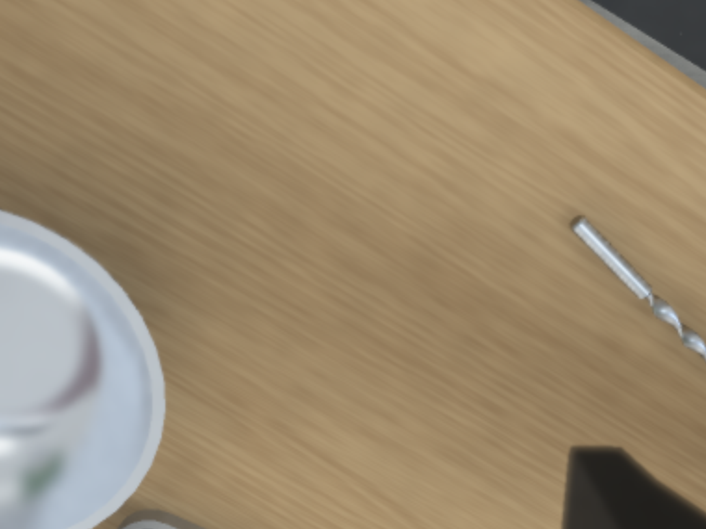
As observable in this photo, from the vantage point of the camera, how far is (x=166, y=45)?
22.8cm

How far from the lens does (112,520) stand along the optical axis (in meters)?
0.281

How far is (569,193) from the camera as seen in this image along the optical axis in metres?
0.243

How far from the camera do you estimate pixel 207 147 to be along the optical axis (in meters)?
0.238

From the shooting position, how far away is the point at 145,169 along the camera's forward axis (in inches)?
9.44

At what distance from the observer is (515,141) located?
0.781ft

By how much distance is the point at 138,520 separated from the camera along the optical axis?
0.274 m

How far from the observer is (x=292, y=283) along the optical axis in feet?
0.828

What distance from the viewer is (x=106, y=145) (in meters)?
0.237

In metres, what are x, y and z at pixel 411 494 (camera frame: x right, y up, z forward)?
(0.016, -0.064, 0.278)
